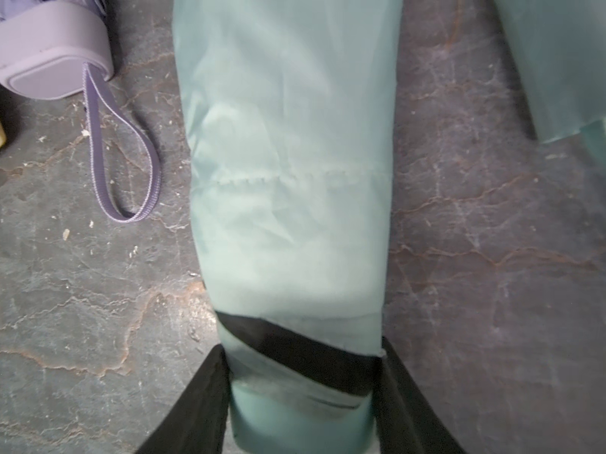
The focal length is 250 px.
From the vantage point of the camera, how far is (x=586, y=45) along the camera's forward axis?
6.9 cm

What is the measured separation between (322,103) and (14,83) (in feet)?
0.517

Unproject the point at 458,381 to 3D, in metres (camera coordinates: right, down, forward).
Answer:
(0.061, 0.057, 0.104)

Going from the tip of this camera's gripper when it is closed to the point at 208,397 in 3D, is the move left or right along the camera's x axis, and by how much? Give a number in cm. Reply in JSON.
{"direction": "left", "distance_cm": 2.5}

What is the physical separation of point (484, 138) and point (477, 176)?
1.4 cm

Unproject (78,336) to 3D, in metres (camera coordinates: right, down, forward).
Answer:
(-0.127, 0.058, 0.141)

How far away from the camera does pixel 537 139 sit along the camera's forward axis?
97 mm

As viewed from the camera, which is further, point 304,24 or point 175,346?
point 175,346

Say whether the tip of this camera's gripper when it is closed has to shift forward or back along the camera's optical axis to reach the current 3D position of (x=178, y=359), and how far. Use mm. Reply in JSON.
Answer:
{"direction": "forward", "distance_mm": 31}

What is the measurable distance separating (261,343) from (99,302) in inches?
4.47

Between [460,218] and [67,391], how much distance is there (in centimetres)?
22.0

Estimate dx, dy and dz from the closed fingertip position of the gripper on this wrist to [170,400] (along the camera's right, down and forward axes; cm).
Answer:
(-6.5, 3.5, 3.3)

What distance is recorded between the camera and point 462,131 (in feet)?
0.333

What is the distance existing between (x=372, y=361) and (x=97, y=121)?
0.162 m

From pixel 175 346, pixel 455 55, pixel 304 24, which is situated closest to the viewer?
pixel 304 24

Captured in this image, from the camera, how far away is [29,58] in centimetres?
10.9

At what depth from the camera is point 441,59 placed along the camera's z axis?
0.336 ft

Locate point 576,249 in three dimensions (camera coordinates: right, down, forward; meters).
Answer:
(0.099, 0.008, 0.096)

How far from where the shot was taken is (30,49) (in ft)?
0.357

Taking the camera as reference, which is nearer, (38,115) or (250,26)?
(250,26)

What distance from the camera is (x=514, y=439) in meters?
0.101

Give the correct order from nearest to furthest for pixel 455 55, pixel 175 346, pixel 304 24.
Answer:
pixel 304 24 → pixel 455 55 → pixel 175 346

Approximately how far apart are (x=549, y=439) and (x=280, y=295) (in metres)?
0.113

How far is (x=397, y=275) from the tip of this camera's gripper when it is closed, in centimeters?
5.2

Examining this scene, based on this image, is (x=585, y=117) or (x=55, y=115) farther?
(x=55, y=115)

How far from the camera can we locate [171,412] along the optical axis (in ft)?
0.228

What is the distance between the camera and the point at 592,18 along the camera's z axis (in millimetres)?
66
